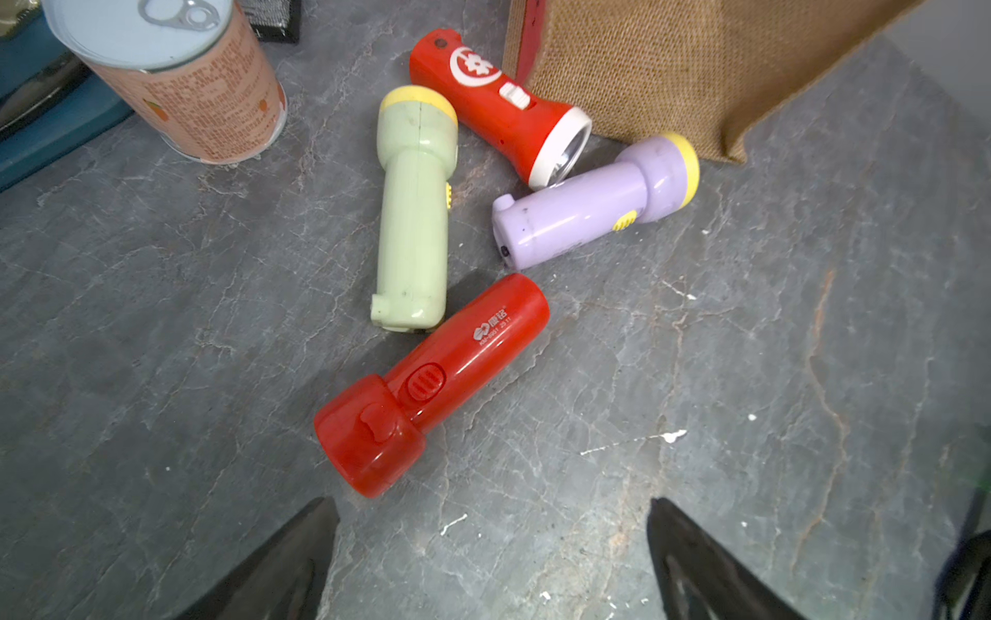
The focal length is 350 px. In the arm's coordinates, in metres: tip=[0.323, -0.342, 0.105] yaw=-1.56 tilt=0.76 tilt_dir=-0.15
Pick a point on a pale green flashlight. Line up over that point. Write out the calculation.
Pale green flashlight: pixel (412, 215)
Where the gripper would land: (466, 465)
Error right in the picture ~ -0.032 m
Error up in the picture ~ 0.118 m
Picture right, in the arm's axes = (cos(yaw), sin(yaw)) = (cos(-1.56), sin(-1.56)) = (0.011, -1.000)
Picture up, in the arm's axes = (-sin(yaw), cos(yaw)) = (1.000, 0.011)
Move = error right * picture right + error up * picture up = -0.032 * (0.011, -1.000) + 0.118 * (1.000, 0.011) = (0.118, 0.033) m
Goal = tip + move = (0.323, -0.342) + (0.118, 0.033) = (0.441, -0.309) m
Length of the move = sqrt(0.118**2 + 0.033**2) = 0.123 m
Lined up to begin with (within 0.02 m)? 0.123 >= 0.02, so no
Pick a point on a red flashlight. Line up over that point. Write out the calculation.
Red flashlight: pixel (434, 382)
Where the gripper would land: (466, 465)
Error right in the picture ~ -0.018 m
Error up in the picture ~ 0.038 m
Picture right, in the arm's axes = (cos(yaw), sin(yaw)) = (cos(-1.56), sin(-1.56)) = (0.011, -1.000)
Picture up, in the arm's axes = (-sin(yaw), cos(yaw)) = (1.000, 0.011)
Move = error right * picture right + error up * picture up = -0.018 * (0.011, -1.000) + 0.038 * (1.000, 0.011) = (0.038, 0.018) m
Goal = tip + move = (0.323, -0.342) + (0.038, 0.018) = (0.361, -0.324) m
Length of the move = sqrt(0.038**2 + 0.018**2) = 0.042 m
Lined up to begin with (within 0.02 m)? 0.042 >= 0.02, so no
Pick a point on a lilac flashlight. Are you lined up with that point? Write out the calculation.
Lilac flashlight: pixel (590, 206)
Where the gripper would land: (466, 465)
Error right in the picture ~ 0.065 m
Error up in the picture ~ 0.129 m
Picture right, in the arm's axes = (cos(yaw), sin(yaw)) = (cos(-1.56), sin(-1.56)) = (0.011, -1.000)
Picture up, in the arm's axes = (-sin(yaw), cos(yaw)) = (1.000, 0.011)
Move = error right * picture right + error up * picture up = 0.065 * (0.011, -1.000) + 0.129 * (1.000, 0.011) = (0.130, -0.064) m
Goal = tip + move = (0.323, -0.342) + (0.130, -0.064) = (0.453, -0.406) m
Length of the move = sqrt(0.130**2 + (-0.064)**2) = 0.145 m
Lined up (within 0.02 m)? 0.145 >= 0.02, so no
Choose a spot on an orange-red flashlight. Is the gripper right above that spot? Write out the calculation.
Orange-red flashlight: pixel (493, 102)
Where the gripper would land: (466, 465)
Error right in the picture ~ 0.010 m
Error up in the picture ~ 0.190 m
Picture right, in the arm's axes = (cos(yaw), sin(yaw)) = (cos(-1.56), sin(-1.56)) = (0.011, -1.000)
Picture up, in the arm's axes = (-sin(yaw), cos(yaw)) = (1.000, 0.011)
Move = error right * picture right + error up * picture up = 0.010 * (0.011, -1.000) + 0.190 * (1.000, 0.011) = (0.190, -0.008) m
Goal = tip + move = (0.323, -0.342) + (0.190, -0.008) = (0.513, -0.350) m
Length of the move = sqrt(0.190**2 + (-0.008)**2) = 0.190 m
Lined up (within 0.02 m)? 0.190 >= 0.02, so no
